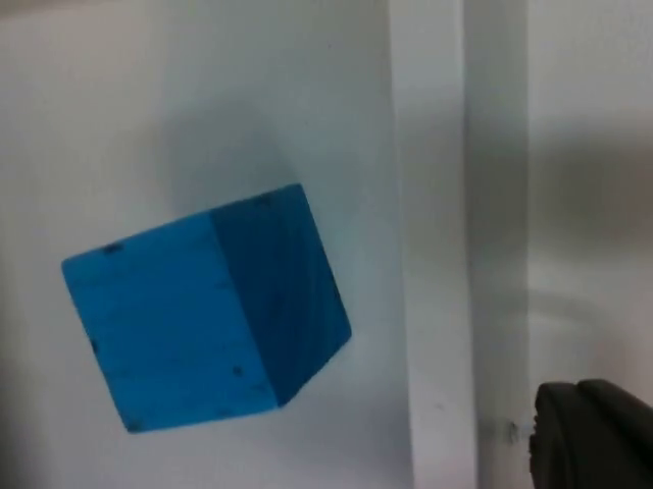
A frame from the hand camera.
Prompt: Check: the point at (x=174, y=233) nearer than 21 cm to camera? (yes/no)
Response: Yes.

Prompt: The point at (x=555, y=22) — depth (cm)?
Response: The point at (x=555, y=22) sits about 15.3 cm away.

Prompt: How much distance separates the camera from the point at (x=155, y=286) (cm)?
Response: I'd say 15.4 cm.

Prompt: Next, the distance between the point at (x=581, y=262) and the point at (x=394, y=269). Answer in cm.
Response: Around 5.3 cm, point to point.

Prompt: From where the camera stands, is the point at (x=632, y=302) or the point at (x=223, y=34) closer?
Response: Looks like the point at (x=632, y=302).

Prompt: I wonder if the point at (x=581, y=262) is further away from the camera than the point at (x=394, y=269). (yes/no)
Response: No.

